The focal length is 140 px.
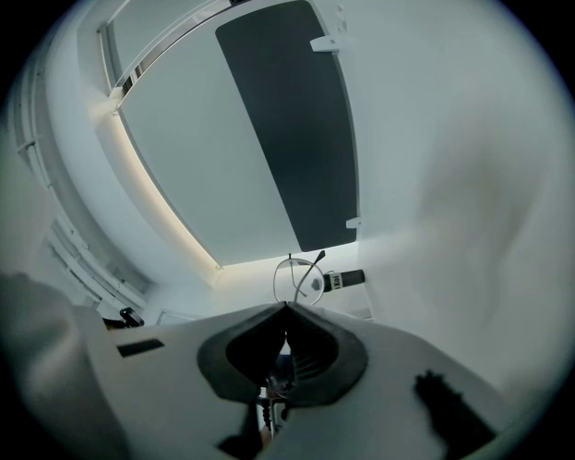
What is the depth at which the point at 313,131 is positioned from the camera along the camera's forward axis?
319 millimetres

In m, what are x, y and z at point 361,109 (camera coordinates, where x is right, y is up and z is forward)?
(0.174, 0.285, 0.246)

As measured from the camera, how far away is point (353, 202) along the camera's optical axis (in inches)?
17.65

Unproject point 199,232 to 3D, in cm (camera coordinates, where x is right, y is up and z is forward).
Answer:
(-55.7, -1.4, 80.4)

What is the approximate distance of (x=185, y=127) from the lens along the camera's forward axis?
43.6 cm

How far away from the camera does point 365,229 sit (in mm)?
468

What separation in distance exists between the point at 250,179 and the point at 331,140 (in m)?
0.379

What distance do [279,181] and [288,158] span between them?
75 millimetres

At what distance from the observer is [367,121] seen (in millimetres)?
247

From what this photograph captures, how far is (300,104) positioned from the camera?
0.277 m

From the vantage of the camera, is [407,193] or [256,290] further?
[256,290]

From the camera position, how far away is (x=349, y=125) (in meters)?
0.302

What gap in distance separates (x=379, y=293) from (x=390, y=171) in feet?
1.266

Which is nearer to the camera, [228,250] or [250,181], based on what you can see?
[250,181]

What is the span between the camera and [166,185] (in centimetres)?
60.4

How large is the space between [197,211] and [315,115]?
0.732 m

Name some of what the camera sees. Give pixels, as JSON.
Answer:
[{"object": "round lens", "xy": [296, 278]}]
